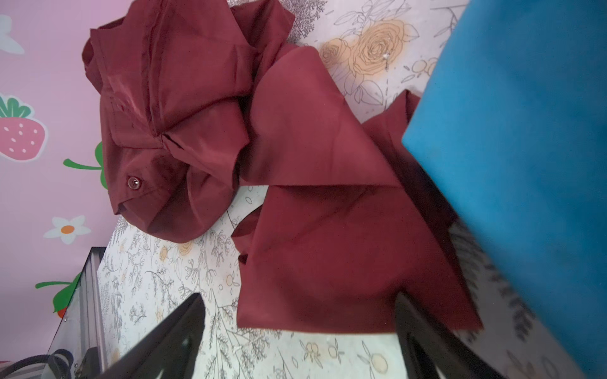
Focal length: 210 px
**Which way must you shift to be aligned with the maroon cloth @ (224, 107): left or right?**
left

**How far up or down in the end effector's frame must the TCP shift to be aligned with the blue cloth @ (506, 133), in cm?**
The gripper should go 7.0cm up.

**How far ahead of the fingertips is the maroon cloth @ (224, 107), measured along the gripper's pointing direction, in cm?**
About 10.0cm, forward only.

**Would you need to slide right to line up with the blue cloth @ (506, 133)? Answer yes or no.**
yes

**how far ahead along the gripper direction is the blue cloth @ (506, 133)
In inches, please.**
0.3in in the pointing direction.

